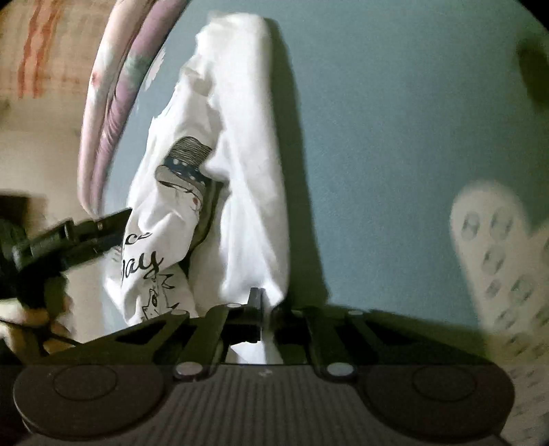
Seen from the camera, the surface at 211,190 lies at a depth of 0.190 m.
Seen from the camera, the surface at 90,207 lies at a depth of 1.247 m.
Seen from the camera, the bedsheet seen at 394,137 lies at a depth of 0.104 m.
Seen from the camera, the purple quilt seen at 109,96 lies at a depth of 0.709 m.
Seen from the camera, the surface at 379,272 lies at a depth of 0.109 m.
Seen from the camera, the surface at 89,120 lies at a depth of 0.767 m.
